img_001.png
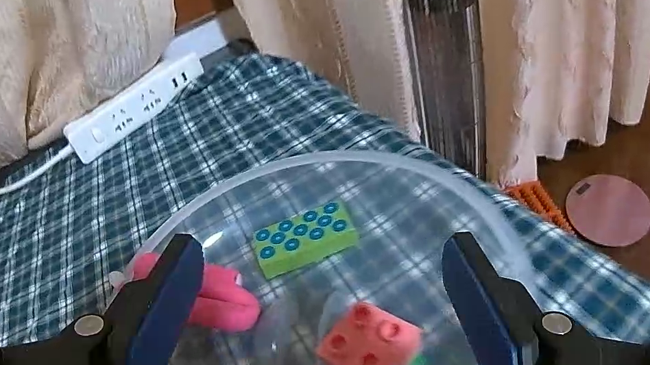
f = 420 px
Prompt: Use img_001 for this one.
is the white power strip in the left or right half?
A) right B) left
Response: B)

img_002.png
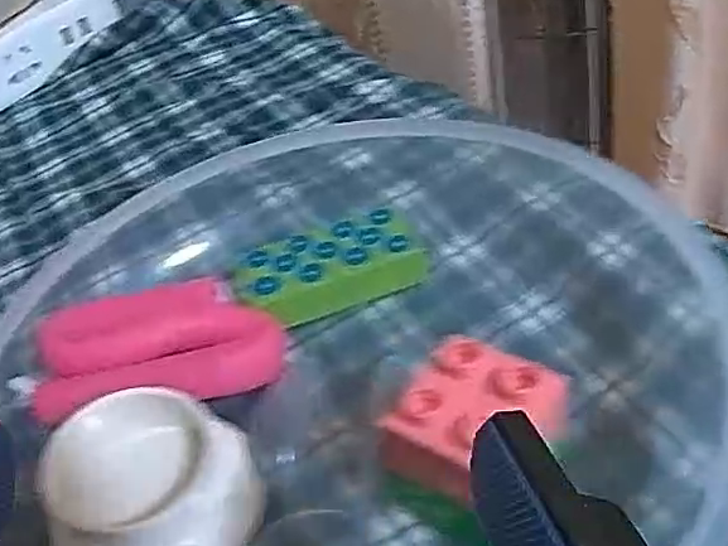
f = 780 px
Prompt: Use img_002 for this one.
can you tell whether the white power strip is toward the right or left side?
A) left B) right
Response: A)

